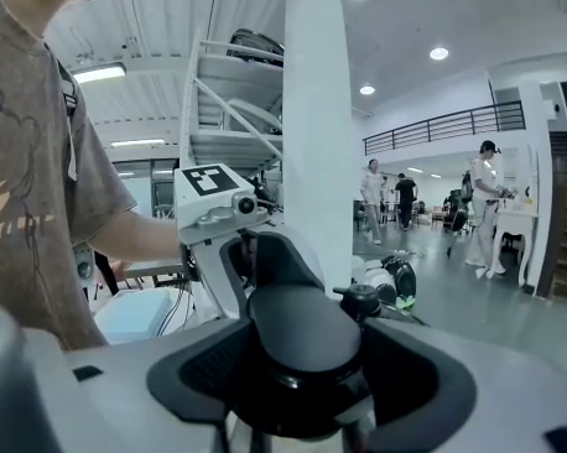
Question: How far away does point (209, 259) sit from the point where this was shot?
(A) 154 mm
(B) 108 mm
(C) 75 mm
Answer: A

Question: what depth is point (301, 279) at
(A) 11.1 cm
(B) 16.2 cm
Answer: B

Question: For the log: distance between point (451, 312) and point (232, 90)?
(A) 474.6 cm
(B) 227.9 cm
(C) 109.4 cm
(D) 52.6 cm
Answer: B

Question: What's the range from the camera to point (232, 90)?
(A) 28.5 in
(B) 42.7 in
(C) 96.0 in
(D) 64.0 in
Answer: B

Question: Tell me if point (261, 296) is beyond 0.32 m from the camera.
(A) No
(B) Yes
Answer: A

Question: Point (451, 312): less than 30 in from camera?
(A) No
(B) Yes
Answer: A

